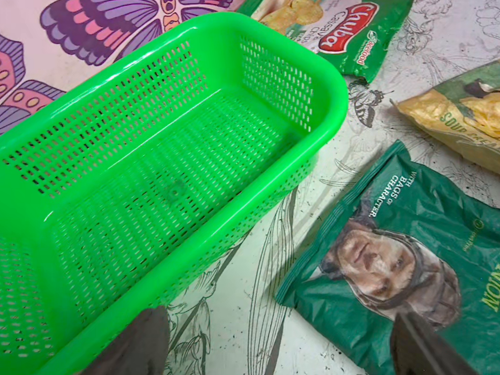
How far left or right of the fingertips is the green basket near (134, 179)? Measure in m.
0.176 to the left

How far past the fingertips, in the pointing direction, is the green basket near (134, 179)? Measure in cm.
26.1

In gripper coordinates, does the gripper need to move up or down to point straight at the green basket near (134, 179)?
down

